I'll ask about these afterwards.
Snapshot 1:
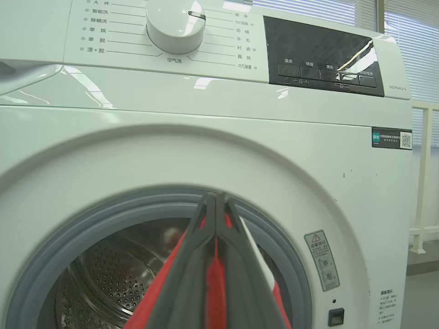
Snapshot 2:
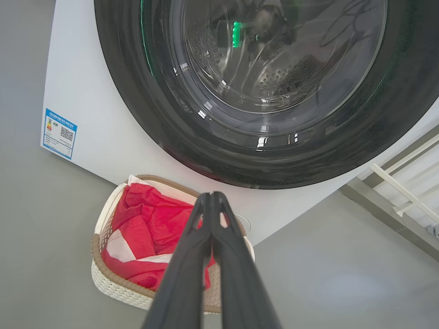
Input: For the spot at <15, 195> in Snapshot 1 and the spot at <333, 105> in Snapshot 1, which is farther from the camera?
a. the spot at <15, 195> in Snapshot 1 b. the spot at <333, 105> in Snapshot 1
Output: b
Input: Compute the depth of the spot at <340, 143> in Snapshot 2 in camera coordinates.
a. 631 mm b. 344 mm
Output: b
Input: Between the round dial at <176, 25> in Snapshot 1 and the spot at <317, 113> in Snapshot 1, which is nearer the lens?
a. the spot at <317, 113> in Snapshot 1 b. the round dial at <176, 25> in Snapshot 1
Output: b
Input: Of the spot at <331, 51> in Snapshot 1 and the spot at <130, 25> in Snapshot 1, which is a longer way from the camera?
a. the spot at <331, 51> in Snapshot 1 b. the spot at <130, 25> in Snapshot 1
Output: a
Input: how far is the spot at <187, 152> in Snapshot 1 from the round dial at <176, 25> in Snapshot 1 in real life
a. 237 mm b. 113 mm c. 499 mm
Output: b
